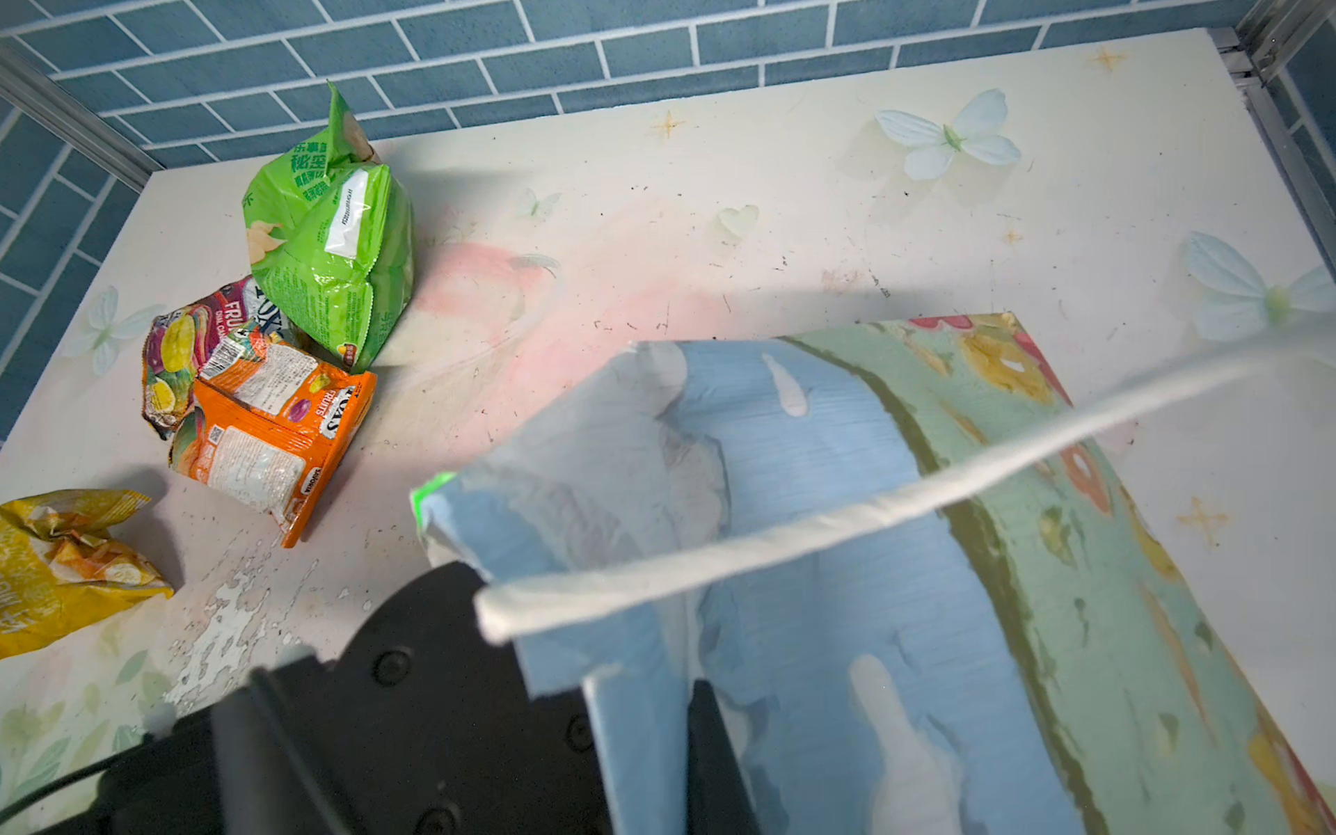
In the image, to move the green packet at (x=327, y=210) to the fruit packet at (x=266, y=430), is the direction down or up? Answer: down
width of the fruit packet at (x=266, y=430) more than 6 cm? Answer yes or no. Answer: yes
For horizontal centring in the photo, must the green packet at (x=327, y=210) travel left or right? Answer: right
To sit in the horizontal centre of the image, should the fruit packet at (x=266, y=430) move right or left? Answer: right
